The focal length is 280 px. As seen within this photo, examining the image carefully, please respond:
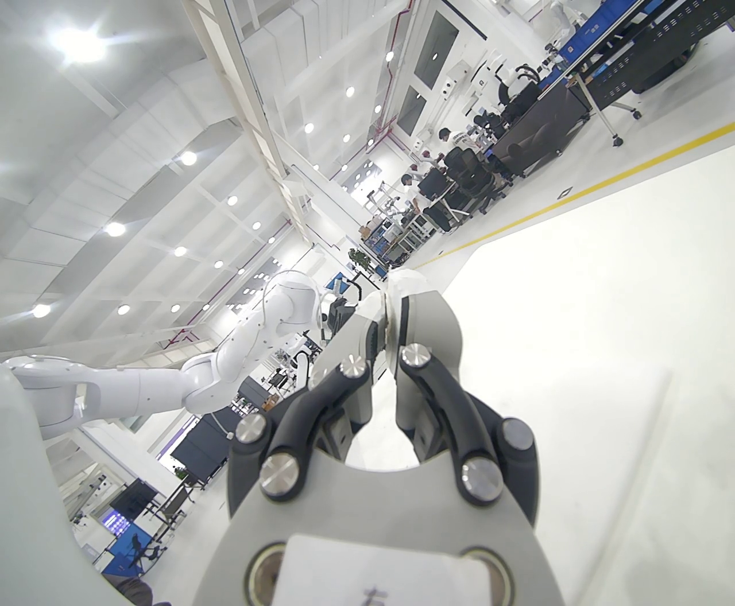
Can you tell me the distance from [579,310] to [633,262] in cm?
7.8

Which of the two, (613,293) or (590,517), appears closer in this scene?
(590,517)

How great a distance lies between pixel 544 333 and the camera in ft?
1.123

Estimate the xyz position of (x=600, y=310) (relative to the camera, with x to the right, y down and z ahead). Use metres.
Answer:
(0.253, 0.028, 0.295)

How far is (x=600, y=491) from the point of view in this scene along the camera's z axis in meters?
0.177

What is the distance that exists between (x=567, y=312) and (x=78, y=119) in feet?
12.688

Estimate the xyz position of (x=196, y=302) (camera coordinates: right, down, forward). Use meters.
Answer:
(-4.016, 0.396, 6.196)

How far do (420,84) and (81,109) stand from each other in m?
5.880

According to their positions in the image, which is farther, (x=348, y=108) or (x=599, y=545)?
(x=348, y=108)

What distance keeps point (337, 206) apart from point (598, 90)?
4218 millimetres

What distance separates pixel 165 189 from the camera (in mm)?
3577

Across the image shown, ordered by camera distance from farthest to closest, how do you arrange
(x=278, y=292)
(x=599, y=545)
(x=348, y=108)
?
(x=348, y=108) > (x=278, y=292) > (x=599, y=545)

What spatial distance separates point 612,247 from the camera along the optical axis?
0.348m

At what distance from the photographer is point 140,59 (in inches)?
93.28

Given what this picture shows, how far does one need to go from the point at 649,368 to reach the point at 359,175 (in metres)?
6.699

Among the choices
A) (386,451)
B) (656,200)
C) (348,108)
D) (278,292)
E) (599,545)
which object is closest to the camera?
(599,545)

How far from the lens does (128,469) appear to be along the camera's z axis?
3994 millimetres

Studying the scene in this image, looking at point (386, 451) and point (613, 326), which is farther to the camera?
point (386, 451)

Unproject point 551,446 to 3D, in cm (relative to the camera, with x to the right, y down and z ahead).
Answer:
(15.8, 14.1, 23.2)

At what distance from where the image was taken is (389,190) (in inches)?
235.65

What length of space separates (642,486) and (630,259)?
252mm

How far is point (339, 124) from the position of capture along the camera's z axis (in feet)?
19.717

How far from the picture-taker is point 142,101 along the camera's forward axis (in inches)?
103.11
